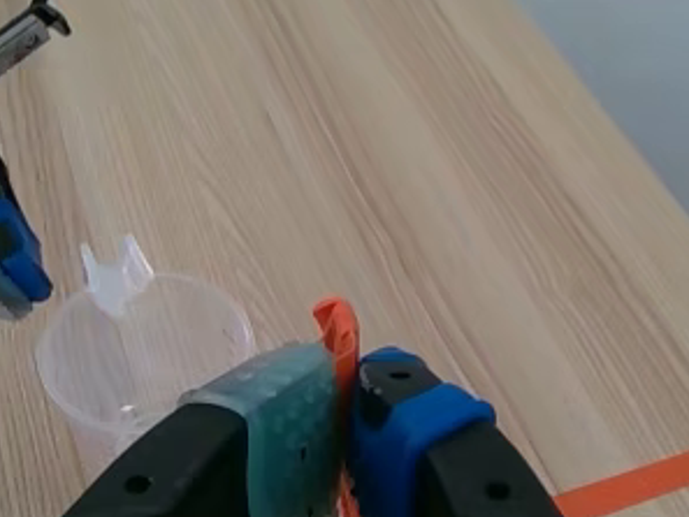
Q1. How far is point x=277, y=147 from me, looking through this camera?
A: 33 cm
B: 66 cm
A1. B: 66 cm

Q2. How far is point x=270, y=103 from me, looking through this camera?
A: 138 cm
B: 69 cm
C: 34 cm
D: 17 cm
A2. B: 69 cm

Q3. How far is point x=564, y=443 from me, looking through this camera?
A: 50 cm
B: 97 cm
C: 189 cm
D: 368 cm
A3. A: 50 cm

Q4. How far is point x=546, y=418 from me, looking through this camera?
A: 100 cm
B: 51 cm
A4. B: 51 cm

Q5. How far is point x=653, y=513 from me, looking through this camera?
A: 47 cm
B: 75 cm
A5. A: 47 cm

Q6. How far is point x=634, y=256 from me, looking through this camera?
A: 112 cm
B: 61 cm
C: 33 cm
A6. B: 61 cm

